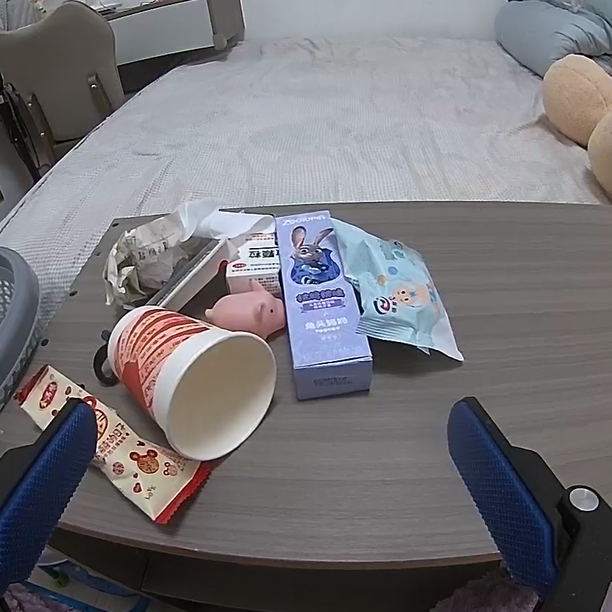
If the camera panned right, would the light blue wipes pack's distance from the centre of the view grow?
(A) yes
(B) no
(B)
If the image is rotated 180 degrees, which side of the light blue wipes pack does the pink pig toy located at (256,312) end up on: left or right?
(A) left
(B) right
(B)
